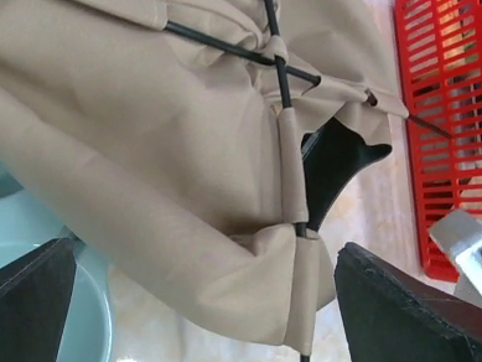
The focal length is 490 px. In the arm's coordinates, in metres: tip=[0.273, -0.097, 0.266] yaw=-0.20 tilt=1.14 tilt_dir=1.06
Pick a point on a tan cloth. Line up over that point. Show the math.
Tan cloth: pixel (144, 130)
Spot straight below the gripper: (16, 268)
Offset right in the picture ≈ 0.037 m
Offset up in the picture ≈ 0.077 m
Picture right, in the arm's axes = (cos(yaw), sin(yaw)) = (cos(-0.20), sin(-0.20)) = (0.980, -0.199)
Picture up, in the arm's axes = (-sin(yaw), cos(yaw)) = (0.199, 0.980)
Move = offset right · picture right + offset up · picture up = 0.037 · (0.980, -0.199) + 0.077 · (0.199, 0.980) = (0.052, 0.068) m
Goal = tip + move = (0.273, -0.097) + (0.052, 0.068) = (0.325, -0.029) m
Length of the move = √(0.052² + 0.068²) = 0.086 m
Lined up to begin with (within 0.02 m)? 0.086 ≥ 0.02, so no
